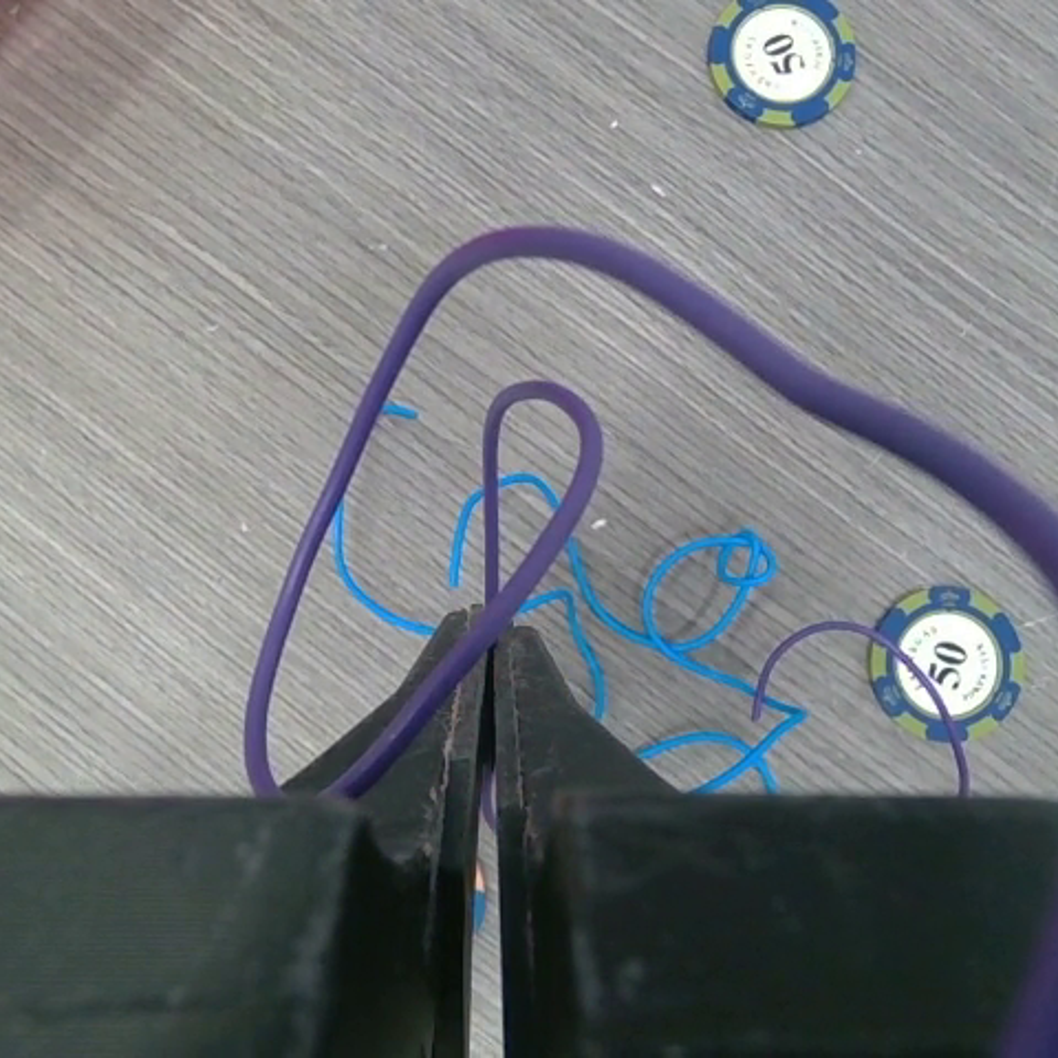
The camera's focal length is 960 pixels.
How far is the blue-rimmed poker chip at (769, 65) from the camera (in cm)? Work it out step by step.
Physical size: about 4.1 cm
Endpoints: (706, 65), (856, 65)
Size in pixels = 856 - 706 = 150 px
Distance from the camera = focal length * physical size / size in pixels = 960 * 4.1 / 150 = 26.2 cm
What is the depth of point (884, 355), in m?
0.253
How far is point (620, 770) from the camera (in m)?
0.088
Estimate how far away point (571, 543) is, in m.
0.247
